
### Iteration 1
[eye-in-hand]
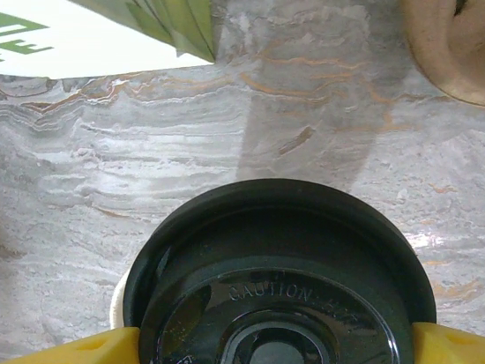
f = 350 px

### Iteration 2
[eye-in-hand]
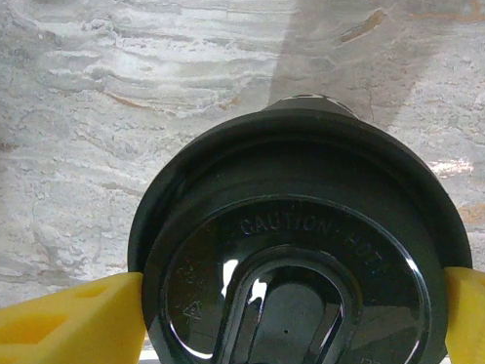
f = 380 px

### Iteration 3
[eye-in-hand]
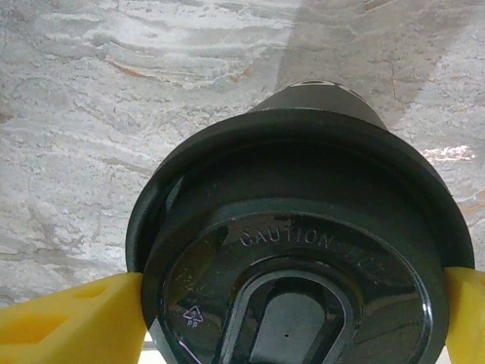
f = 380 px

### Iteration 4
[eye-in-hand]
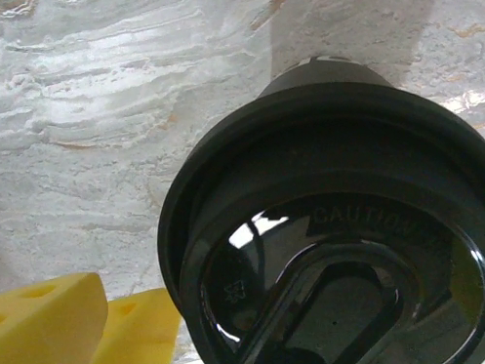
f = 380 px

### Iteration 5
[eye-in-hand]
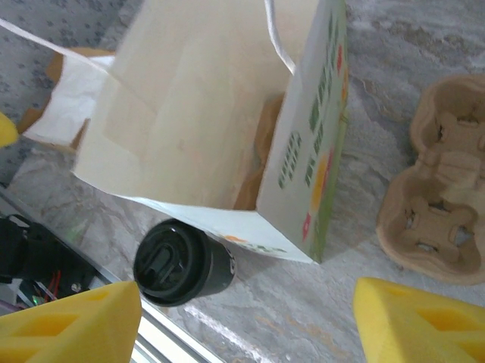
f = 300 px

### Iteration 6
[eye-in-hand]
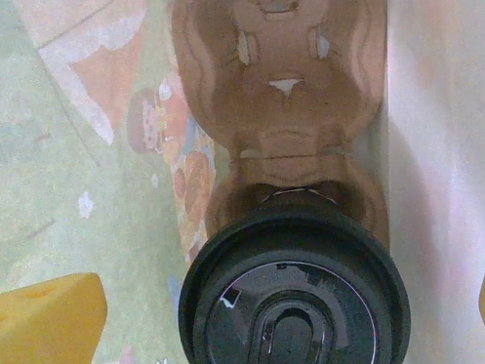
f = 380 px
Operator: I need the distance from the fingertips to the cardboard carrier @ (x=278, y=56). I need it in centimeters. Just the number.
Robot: 17.6
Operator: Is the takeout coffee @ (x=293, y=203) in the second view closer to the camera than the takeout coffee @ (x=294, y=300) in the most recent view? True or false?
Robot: true
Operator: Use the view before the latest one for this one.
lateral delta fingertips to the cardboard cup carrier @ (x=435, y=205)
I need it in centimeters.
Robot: 20.8 to the right
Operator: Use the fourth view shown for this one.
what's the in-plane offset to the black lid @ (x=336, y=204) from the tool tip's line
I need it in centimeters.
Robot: 0.9 to the right, 2.7 up
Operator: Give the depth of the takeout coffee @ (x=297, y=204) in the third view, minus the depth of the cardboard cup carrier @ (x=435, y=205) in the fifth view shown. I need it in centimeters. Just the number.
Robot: -24.3
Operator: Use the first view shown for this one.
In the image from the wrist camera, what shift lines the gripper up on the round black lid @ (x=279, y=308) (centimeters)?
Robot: 0.1 to the right, 1.7 up
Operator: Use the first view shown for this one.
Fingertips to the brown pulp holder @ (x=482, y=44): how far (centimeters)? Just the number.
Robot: 16.5
